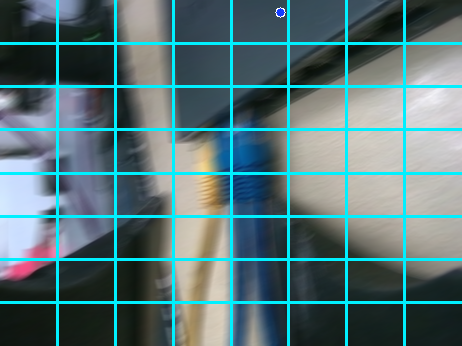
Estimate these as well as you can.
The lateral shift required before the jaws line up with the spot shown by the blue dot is 0.02 m right.
